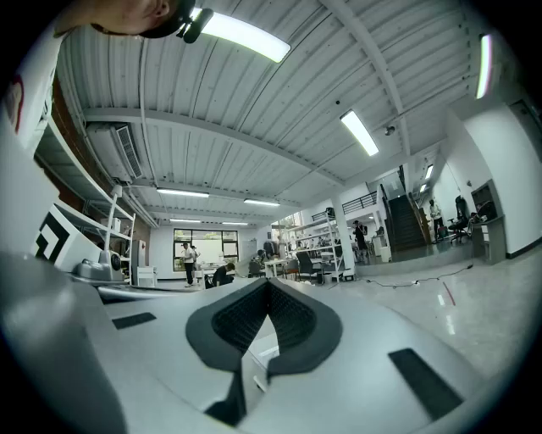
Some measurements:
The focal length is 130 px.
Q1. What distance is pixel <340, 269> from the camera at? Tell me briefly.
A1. It's roughly 354 cm from the lens.

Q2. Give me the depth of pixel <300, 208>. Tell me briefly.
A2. It's 526 cm away.

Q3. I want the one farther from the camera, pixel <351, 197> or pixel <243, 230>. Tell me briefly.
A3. Probably pixel <351, 197>.

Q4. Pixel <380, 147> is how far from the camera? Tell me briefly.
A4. About 223 cm.

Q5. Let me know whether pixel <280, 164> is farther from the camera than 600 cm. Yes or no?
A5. no

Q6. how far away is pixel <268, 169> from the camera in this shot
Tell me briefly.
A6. It's roughly 292 cm from the lens.

